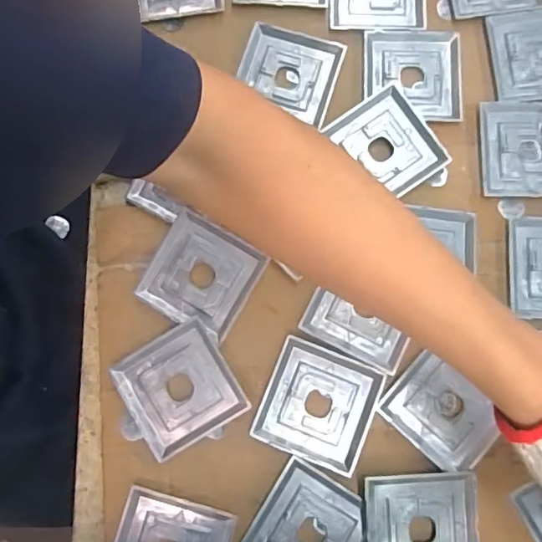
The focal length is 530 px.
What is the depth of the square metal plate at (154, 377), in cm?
45.2
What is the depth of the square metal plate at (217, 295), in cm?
46.9
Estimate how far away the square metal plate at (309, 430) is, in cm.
45.0
